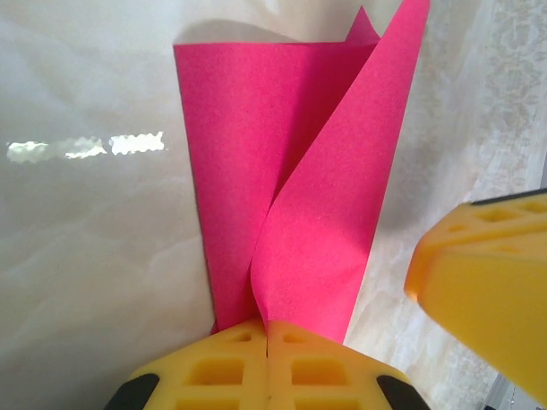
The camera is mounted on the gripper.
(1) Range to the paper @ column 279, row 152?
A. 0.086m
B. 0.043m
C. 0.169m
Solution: A
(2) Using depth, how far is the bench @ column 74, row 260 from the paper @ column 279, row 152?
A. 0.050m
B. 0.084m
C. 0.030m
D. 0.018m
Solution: A
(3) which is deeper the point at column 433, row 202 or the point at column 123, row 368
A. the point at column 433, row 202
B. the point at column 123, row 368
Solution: A
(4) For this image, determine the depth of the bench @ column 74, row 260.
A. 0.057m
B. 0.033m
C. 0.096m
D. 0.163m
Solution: A
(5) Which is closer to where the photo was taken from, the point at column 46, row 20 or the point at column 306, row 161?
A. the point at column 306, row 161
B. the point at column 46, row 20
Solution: B
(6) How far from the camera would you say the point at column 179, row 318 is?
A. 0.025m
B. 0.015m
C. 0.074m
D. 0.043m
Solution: C
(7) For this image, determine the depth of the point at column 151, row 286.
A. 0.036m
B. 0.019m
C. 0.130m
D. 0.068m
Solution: D
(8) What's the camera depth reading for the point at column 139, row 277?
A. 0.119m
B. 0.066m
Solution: B
